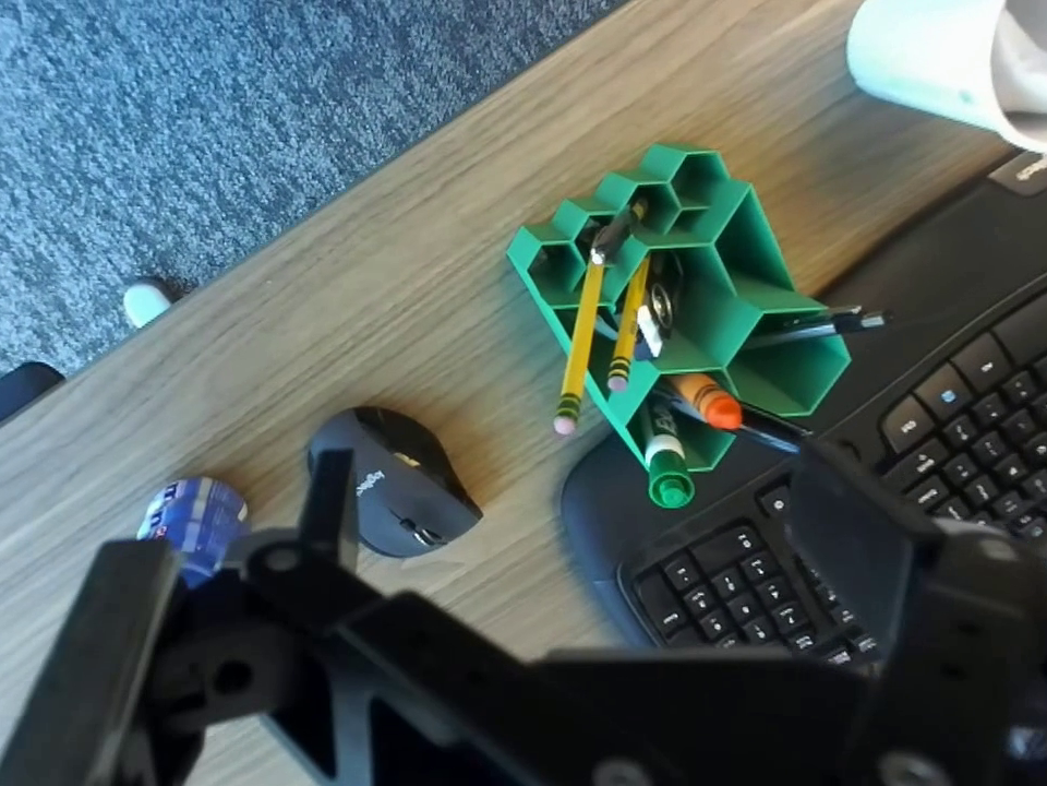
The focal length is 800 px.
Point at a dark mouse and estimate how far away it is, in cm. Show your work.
Pixel: (417, 511)
Edges: (341, 411), (441, 545)
Span in the image = sqrt((441 - 341)^2 + (545 - 411)^2) = 167 px
Real span: about 9.4 cm
Distance from the camera = focal length * real span / span in the image = 800 * 9.4 / 167 = 45.0 cm
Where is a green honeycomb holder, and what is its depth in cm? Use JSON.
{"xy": [702, 225], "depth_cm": 37.0}
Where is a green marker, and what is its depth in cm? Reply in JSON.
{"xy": [669, 478], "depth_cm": 34.6}
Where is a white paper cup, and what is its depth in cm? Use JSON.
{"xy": [921, 42], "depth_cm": 33.3}
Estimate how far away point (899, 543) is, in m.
0.127
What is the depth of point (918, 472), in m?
0.435
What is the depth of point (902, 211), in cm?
42.7
